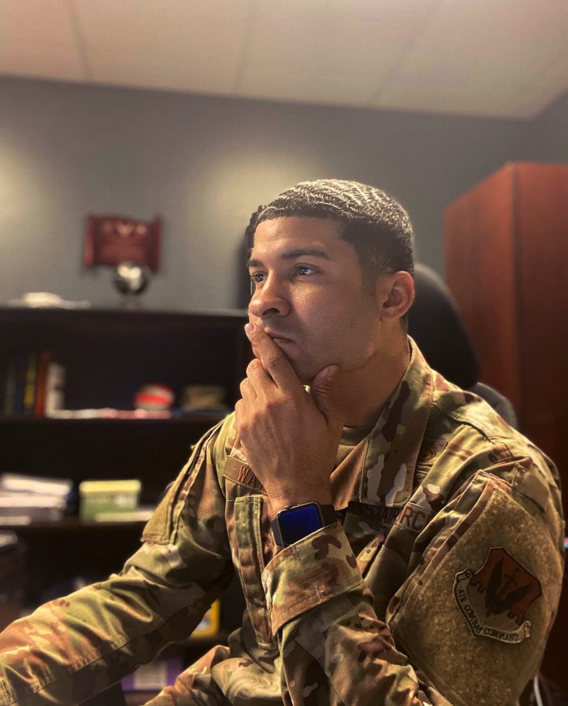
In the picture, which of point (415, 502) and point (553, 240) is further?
point (553, 240)

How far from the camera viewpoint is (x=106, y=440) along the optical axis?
5.66 feet

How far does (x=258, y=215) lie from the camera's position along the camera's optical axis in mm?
588

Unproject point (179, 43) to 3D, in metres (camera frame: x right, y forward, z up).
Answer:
(-0.21, 1.14, 0.63)

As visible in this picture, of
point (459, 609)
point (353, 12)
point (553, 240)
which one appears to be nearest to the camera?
point (459, 609)

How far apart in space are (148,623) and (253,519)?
7.3 inches

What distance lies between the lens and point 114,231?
208 cm

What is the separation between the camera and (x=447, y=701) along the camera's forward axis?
1.65ft

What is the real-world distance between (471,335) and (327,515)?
0.48 metres

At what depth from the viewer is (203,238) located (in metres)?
1.44

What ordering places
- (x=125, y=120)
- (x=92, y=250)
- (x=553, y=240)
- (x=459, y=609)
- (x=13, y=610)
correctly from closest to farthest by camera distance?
1. (x=459, y=609)
2. (x=13, y=610)
3. (x=553, y=240)
4. (x=125, y=120)
5. (x=92, y=250)

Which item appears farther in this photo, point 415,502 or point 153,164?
point 153,164

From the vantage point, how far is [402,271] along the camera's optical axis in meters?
0.56

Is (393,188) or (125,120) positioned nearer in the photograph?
(393,188)

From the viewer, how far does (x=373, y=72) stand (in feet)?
4.05

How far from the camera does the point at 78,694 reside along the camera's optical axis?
0.62 m

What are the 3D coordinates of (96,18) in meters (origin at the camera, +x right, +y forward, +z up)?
(-0.32, 0.97, 0.58)

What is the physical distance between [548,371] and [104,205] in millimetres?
1521

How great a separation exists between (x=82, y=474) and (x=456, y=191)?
4.27ft

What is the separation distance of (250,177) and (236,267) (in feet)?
0.46

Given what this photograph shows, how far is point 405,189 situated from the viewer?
117cm

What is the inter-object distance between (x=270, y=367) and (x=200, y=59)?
0.97m

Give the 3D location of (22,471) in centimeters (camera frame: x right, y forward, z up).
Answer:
(-79, 171, -36)
